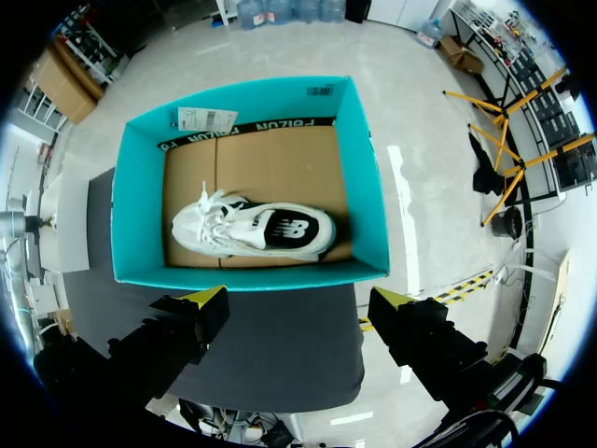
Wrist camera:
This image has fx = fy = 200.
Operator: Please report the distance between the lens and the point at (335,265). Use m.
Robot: 0.315
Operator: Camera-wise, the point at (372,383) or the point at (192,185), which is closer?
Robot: point at (192,185)
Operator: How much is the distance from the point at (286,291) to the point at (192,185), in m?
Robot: 0.288
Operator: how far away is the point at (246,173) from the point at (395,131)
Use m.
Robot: 1.282
